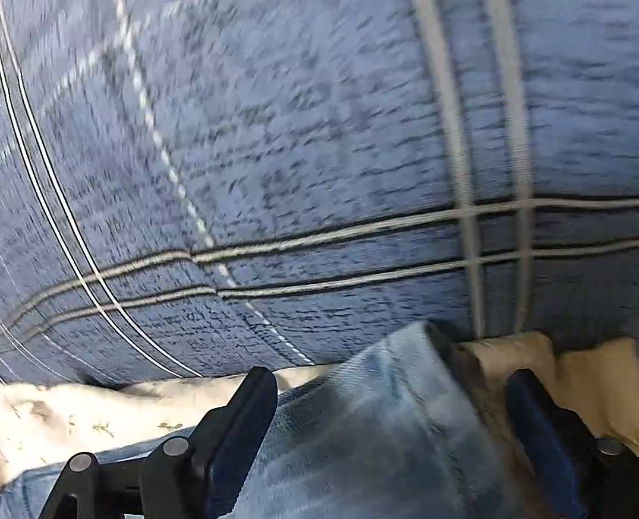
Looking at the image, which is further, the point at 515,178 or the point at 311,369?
the point at 311,369

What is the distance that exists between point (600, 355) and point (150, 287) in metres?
0.16

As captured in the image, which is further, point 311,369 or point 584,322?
point 311,369

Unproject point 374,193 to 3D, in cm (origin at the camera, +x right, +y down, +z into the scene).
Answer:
(1.2, -1.5, 8.3)

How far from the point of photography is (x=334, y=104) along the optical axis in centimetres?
7.1

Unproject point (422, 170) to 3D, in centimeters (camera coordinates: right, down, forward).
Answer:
(2.2, -2.0, 7.7)

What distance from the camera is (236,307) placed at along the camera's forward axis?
0.388 ft

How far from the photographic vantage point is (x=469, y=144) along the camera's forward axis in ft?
0.23

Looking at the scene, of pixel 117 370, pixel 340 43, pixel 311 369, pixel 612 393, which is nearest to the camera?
pixel 340 43

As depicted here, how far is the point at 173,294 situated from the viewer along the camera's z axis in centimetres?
12.0

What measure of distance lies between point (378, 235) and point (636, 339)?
109 millimetres

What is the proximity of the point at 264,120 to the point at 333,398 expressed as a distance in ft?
0.30

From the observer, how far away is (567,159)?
0.07 metres

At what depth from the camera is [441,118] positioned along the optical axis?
0.223ft

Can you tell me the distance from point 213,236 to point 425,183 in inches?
2.30

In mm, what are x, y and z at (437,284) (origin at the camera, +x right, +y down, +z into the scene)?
(32, 7, 97)

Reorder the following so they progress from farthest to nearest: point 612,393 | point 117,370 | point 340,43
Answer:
point 117,370 > point 612,393 > point 340,43

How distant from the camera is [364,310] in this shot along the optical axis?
0.11 meters

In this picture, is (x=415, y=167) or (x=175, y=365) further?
(x=175, y=365)

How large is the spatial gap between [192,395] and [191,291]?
0.07 m

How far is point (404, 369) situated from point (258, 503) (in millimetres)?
76

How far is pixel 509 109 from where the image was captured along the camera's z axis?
2.48 inches

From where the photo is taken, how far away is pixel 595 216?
0.07 meters
